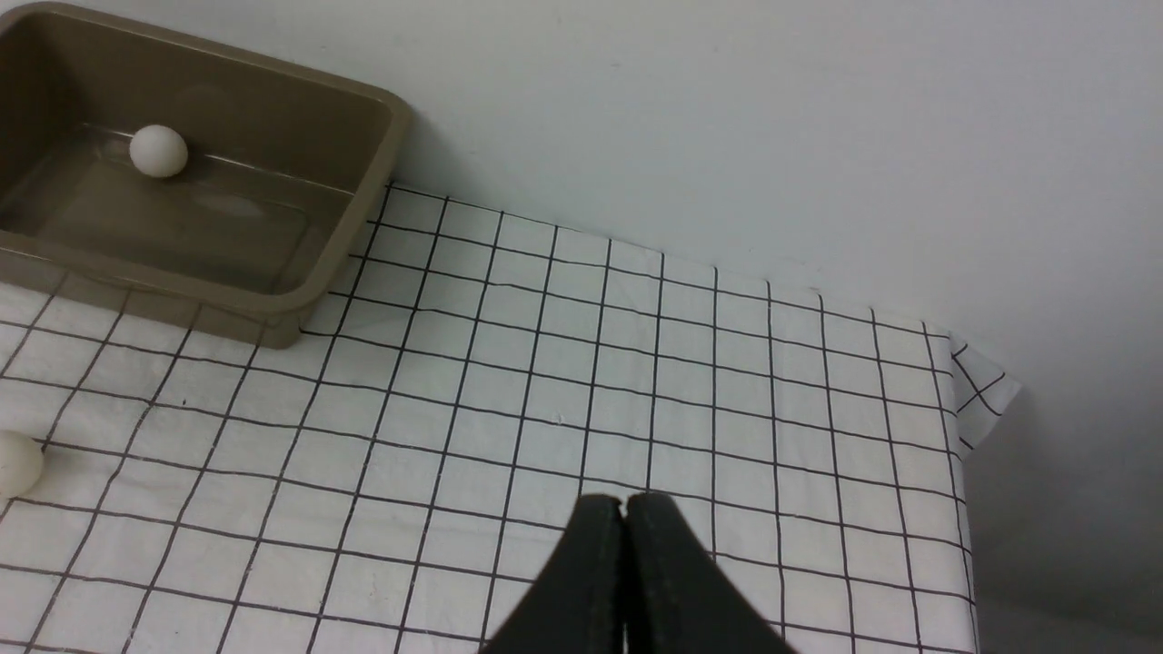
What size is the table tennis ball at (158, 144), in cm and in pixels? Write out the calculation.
Real size ≈ 4.0 cm
Edges: (158, 124), (158, 177)
Apparent size = 177 - 124 = 53 px
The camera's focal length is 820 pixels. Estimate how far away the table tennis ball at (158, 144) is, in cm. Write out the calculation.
Distance from the camera = focal length × real size / apparent size = 820 × 4.0 / 53 = 61.9 cm
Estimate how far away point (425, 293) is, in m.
0.640
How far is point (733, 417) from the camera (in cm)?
62.8
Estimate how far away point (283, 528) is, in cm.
50.8
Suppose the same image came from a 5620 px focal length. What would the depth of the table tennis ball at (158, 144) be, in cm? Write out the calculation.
Distance from the camera = focal length × real size / apparent size = 5620 × 4.0 / 53 = 424.2 cm
